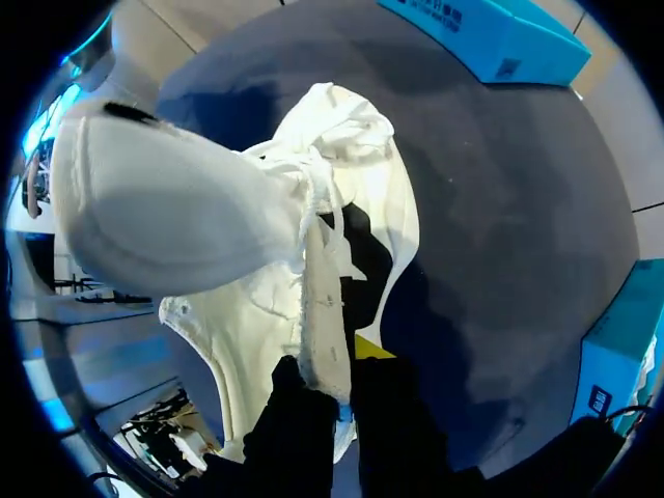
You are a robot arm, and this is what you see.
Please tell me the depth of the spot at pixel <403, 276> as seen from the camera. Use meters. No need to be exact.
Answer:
0.21 m
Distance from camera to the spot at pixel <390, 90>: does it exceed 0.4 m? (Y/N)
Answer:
N
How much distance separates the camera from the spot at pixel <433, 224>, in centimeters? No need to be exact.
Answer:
21 cm
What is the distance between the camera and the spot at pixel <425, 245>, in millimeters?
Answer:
209 mm
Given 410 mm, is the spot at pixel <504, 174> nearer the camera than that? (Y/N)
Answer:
Y
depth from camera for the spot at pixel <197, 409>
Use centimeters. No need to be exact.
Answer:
25 cm
